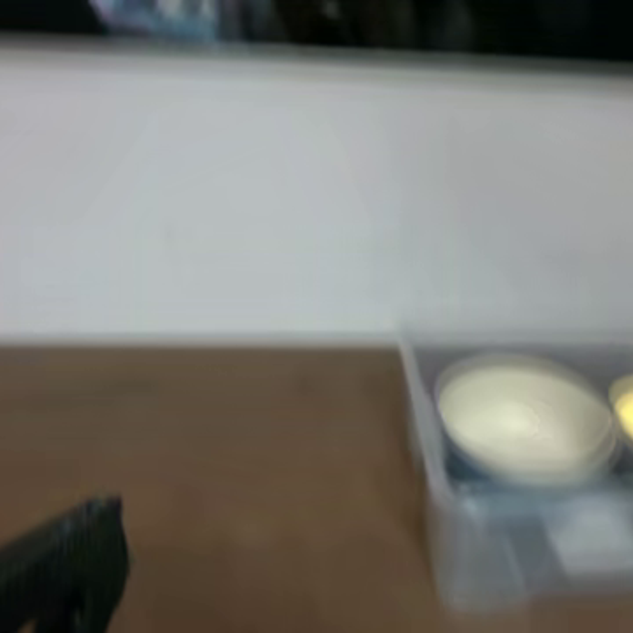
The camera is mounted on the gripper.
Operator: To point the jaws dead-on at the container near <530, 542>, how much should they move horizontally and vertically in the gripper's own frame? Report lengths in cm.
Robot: 10.7 centimeters right; 26.6 centimeters down.
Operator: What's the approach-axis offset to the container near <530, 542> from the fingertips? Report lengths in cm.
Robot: Approximately 23.8 centimeters.
